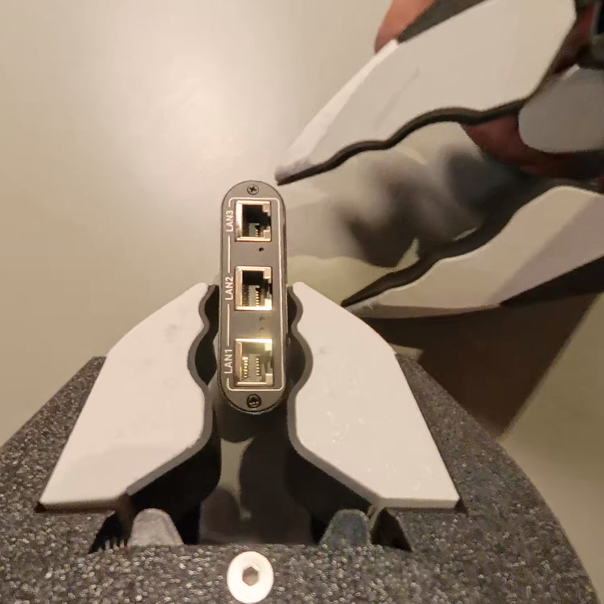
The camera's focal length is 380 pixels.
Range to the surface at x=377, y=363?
9.3 centimetres.
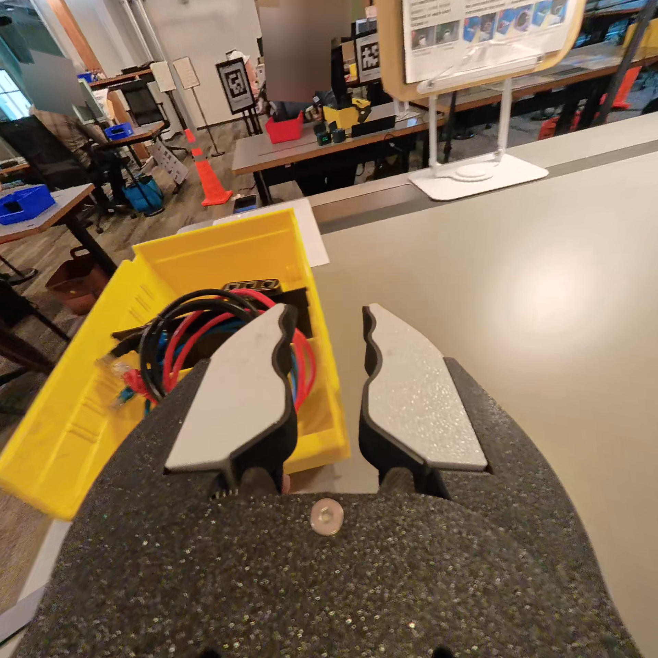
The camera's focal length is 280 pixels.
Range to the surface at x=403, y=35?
45.6 centimetres.
